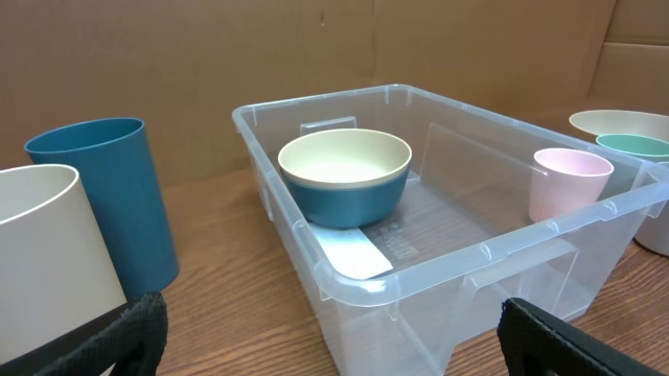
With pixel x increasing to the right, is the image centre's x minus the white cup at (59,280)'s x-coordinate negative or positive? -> positive
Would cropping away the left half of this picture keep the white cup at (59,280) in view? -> no
